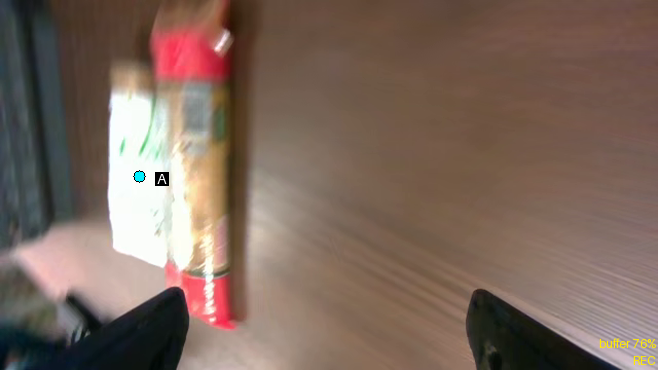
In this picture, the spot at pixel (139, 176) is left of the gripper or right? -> left
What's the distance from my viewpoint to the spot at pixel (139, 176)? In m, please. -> 0.347 metres
